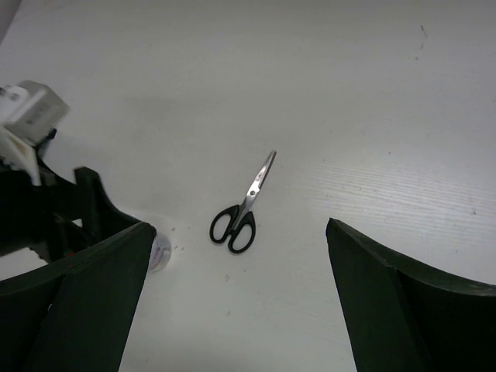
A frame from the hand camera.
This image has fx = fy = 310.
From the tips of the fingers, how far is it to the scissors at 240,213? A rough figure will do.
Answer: approximately 0.29m
